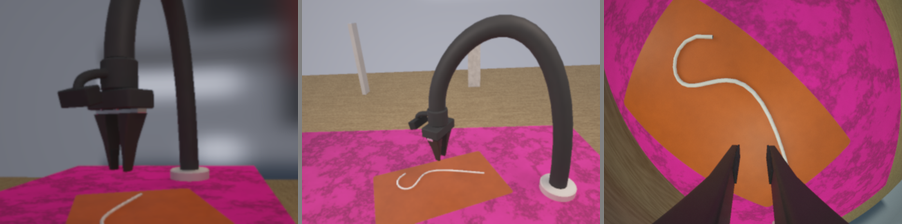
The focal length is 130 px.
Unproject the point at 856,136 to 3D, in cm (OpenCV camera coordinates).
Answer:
(17.9, 4.6, 17.8)

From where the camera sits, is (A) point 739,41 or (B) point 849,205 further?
(B) point 849,205

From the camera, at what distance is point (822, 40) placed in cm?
13.2

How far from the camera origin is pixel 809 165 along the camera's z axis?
0.633ft

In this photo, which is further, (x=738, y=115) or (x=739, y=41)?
(x=738, y=115)

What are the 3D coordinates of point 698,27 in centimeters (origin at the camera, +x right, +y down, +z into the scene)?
(-6.8, -10.2, 12.7)

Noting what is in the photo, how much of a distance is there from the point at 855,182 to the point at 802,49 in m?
0.33

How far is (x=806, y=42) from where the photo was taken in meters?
0.13

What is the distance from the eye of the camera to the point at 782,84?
0.15 m

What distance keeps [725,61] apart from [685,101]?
7.3 cm

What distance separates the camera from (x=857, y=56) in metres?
0.14

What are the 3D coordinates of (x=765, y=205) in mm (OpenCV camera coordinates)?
(25, 200, 231)

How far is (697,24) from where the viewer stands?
0.13 metres

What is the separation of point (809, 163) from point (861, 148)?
4.64 inches

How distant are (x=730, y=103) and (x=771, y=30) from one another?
10.0cm

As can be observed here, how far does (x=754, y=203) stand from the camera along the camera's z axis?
0.750 ft

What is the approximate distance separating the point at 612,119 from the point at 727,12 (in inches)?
22.83

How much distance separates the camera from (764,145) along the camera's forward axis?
0.583ft

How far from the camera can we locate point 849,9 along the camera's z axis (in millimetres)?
112

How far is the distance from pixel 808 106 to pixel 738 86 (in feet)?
0.30
